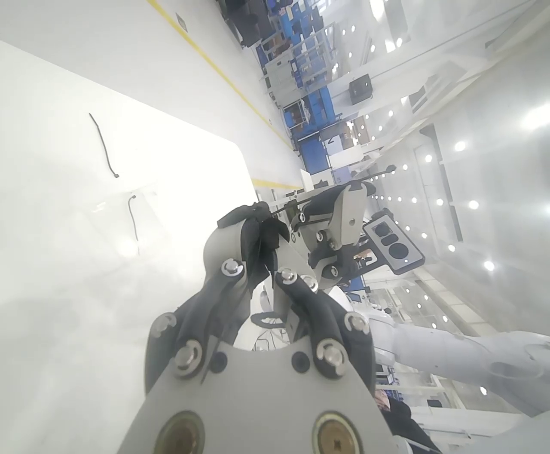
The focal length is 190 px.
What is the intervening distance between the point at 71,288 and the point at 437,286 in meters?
7.369

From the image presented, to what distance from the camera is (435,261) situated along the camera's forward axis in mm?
5696

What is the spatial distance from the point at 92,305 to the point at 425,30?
21.412ft

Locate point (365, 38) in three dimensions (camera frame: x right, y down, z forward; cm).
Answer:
(229.5, -426.4, 437.4)

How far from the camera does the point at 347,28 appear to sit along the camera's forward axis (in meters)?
4.342

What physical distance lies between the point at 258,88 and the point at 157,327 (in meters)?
4.996

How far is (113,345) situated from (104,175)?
0.228 metres

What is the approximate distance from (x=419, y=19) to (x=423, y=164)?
3223mm

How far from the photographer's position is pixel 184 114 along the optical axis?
5.302 ft

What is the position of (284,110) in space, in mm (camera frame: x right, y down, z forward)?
(548, -3147, 5227)

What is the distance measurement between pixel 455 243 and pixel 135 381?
7140mm

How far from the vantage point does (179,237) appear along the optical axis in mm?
371

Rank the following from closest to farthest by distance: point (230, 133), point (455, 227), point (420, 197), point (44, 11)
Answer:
1. point (44, 11)
2. point (230, 133)
3. point (455, 227)
4. point (420, 197)

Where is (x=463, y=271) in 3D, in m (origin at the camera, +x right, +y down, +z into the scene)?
(5.220, 1.203, 5.024)

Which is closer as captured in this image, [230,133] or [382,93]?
[230,133]

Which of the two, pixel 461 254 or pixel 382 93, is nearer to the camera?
pixel 382 93

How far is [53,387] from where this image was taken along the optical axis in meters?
0.181

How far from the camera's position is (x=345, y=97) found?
15.814 feet

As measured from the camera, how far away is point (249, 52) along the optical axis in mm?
4186

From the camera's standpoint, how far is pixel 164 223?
1.140 feet

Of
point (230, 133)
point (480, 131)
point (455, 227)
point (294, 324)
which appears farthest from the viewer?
point (455, 227)

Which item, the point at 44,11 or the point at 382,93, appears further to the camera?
the point at 382,93

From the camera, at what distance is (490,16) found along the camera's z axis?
3.437 meters
